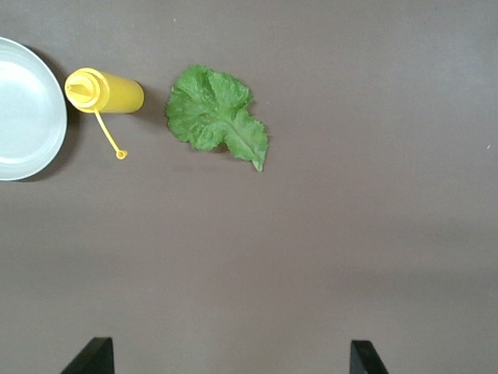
1. What's the planar correction from the current tool axis to the lettuce near (216,120)? Measure in centimetres.
You'd go 4.9 cm to the left and 12.8 cm up.
2. depth of the lettuce near (216,120)
Measure in centimetres.
It's roughly 56.6 cm from the lens.
